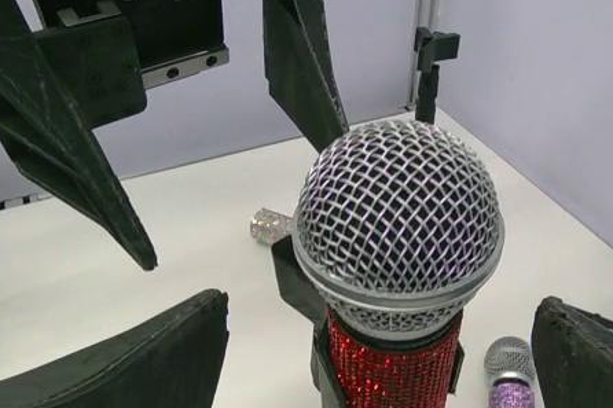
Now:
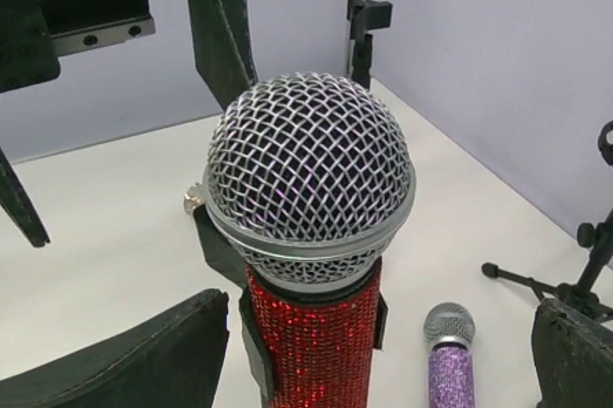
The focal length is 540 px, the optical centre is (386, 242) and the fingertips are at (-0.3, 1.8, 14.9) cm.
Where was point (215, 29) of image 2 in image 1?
[297, 52]
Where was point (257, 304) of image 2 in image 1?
[337, 347]
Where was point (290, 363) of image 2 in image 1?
[366, 407]
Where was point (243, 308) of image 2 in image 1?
[321, 349]
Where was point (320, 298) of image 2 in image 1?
[402, 346]
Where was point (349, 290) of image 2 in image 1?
[431, 338]
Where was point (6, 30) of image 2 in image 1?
[104, 68]
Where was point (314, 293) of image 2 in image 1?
[395, 340]
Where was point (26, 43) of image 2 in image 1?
[120, 78]
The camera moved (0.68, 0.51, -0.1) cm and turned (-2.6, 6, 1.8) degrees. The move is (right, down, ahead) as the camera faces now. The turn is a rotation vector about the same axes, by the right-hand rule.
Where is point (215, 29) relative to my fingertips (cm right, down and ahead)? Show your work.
In image 1: (297, 52)
Lens distortion: too large to triangulate
Depth ≈ 22.6 cm
Right of the camera ≈ -7.3 cm
Down from the camera ≈ -9.0 cm
Offset = (right, down, depth) - fingertips = (-7.3, -9.0, 22.6) - (-0.3, 1.8, 14.9) = (-7.0, -10.8, 7.7) cm
If I closed now, would that point be between the fingertips? no
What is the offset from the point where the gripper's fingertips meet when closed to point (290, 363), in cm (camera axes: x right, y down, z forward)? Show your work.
In image 1: (366, 407)
Lens distortion: small
With the camera's turn undone = (366, 407) rotated by (2.6, -6, -1.8) degrees = (314, 383)
Shift in x = 314 - 290 = 24 px
Pixels from centre = 314 - 386 = -72 px
Depth = (focal length × move right - pixels from centre × move ahead) / shift = (540 × 0.68 - (-72) × (-0.1)) / 24 = (367.2 - 7.2) / 24 = 360 / 24 = 15.0 cm
Right of the camera = (x - centre x) × depth / focal length = (290 - 386) × 15.0 / 540 = -2.7 cm
Down from the camera = (y - centre y) × depth / focal length = (363 - 242) × 15.0 / 540 = 3.4 cm
Offset = (right, down, depth) - fingertips = (-2.7, 3.4, 15.0) - (-0.3, 1.8, 14.9) = (-2.4, 1.6, 0.1) cm
If I closed now, would that point be between the fingertips? maybe
